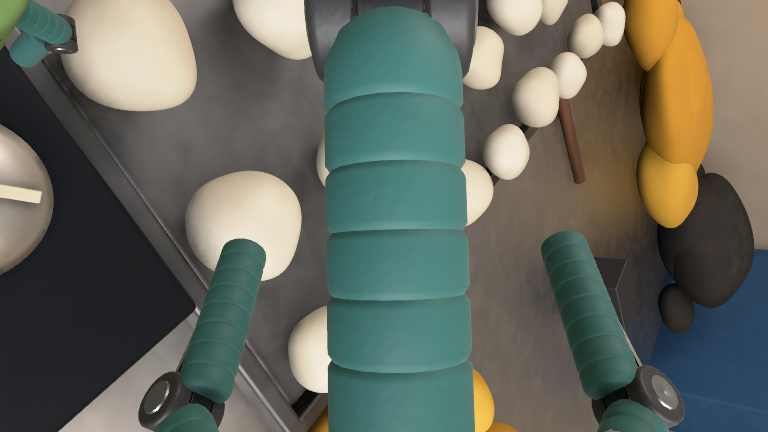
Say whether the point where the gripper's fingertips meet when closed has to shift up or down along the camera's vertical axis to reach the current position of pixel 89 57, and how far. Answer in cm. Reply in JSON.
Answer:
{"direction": "up", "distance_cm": 11.0}

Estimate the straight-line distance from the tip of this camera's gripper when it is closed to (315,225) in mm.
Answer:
501

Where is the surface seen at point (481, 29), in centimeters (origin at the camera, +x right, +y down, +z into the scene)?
(16.2, -31.0, 80.1)

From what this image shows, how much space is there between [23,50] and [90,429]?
1.202 feet

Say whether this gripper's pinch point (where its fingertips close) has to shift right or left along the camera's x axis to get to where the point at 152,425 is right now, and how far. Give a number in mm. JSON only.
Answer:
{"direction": "left", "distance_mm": 58}

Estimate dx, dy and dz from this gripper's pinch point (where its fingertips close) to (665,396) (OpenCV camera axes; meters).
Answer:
(0.061, 0.053, -0.021)

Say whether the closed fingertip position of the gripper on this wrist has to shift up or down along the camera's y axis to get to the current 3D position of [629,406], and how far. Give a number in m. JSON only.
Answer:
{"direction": "down", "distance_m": 0.054}

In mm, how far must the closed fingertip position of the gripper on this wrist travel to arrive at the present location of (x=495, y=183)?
832

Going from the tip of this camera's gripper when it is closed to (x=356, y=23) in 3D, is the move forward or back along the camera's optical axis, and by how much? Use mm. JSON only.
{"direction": "back", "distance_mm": 89}

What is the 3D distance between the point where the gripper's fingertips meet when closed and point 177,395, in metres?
0.078

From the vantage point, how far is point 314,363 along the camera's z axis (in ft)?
1.784

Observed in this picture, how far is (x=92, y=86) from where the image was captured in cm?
38.2

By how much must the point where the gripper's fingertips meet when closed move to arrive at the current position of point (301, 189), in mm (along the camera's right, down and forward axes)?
(-108, -22, 474)

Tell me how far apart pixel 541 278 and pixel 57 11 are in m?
1.094

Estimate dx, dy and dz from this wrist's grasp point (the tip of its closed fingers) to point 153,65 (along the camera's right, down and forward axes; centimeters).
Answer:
(-18.9, -11.0, 25.4)

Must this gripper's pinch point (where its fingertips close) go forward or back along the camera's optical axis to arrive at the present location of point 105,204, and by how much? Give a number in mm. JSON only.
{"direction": "forward", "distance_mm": 247}

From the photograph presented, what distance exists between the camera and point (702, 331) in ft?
7.696

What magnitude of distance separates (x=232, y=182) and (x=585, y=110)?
4.065ft

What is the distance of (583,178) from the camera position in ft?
4.375

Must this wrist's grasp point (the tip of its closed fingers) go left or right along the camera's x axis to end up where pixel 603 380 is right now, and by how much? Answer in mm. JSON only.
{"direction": "right", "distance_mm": 48}
